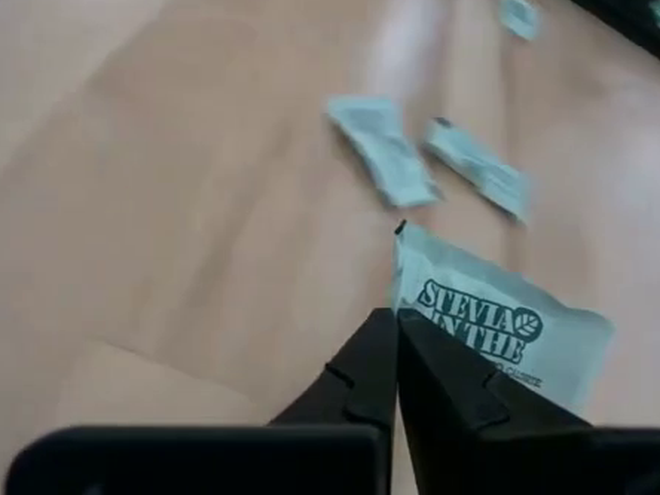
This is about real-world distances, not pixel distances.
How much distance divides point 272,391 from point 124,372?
1.59 inches

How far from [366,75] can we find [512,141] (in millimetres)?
92

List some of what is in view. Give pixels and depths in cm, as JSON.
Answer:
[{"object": "Stevia sachet", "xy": [498, 332], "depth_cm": 11.9}]

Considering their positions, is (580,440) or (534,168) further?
(534,168)

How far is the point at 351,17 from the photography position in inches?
10.47

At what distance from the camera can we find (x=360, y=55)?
249 millimetres

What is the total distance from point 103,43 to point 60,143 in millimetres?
53

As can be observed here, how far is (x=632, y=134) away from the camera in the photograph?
1.130ft

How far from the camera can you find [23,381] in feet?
0.384

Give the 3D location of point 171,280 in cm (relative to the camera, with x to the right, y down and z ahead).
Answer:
(-4.7, 1.0, 14.5)

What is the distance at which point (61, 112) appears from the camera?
0.526 ft

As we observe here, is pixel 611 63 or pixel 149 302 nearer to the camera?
pixel 149 302

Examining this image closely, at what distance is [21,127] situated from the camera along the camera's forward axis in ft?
0.497

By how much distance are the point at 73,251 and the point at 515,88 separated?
0.273 m

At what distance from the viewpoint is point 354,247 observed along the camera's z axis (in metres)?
0.180

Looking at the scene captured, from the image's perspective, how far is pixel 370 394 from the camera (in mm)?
66

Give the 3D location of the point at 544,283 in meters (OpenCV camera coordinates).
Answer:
(0.098, 0.016, 0.215)

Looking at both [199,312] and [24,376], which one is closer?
[24,376]
